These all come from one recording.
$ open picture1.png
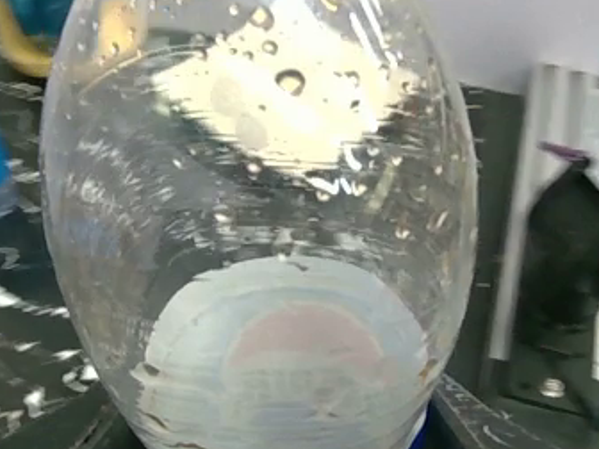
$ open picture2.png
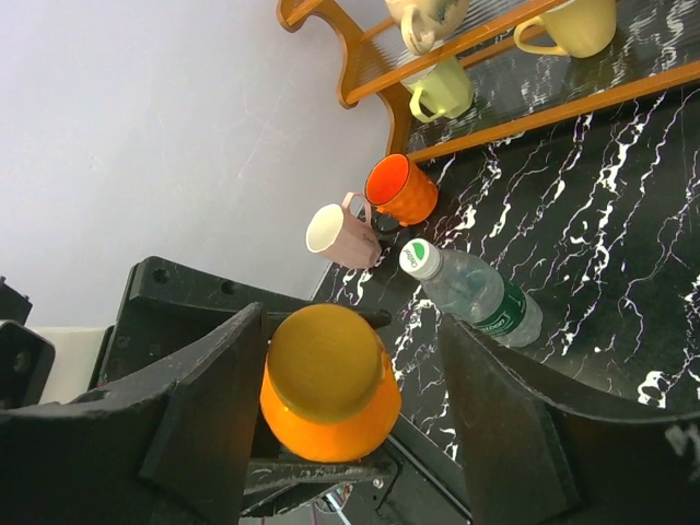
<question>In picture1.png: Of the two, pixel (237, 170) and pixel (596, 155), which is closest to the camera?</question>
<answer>Pixel (237, 170).</answer>
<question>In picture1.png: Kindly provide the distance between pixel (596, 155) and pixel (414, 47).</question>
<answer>428mm.</answer>
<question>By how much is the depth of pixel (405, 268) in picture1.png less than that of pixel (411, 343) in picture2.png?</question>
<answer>537mm.</answer>
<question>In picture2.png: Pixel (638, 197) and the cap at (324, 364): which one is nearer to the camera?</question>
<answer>The cap at (324, 364).</answer>
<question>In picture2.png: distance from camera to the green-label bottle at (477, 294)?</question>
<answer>397mm.</answer>
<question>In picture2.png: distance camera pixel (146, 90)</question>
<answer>605mm.</answer>
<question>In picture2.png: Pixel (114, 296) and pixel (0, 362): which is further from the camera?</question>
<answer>Pixel (114, 296).</answer>
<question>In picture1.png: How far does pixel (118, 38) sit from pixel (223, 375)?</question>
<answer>40mm.</answer>
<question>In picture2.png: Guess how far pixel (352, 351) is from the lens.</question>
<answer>146mm.</answer>
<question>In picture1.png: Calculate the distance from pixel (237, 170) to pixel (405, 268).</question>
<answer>24mm.</answer>
